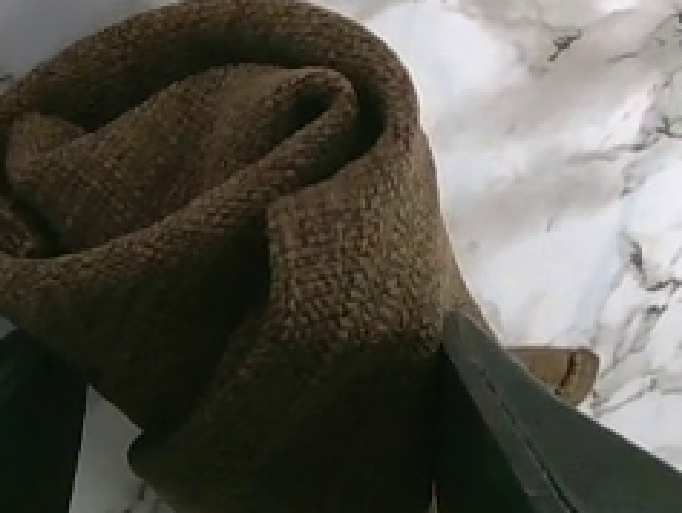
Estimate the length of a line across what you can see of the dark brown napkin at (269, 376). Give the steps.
Actual size: about 4.6 cm
Endpoints: (152, 484), (441, 219)
Size in the image = sqrt((441 - 152)^2 + (484 - 219)^2) = 392 px
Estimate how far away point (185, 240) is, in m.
0.117
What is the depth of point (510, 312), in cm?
21.7
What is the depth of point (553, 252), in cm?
21.7
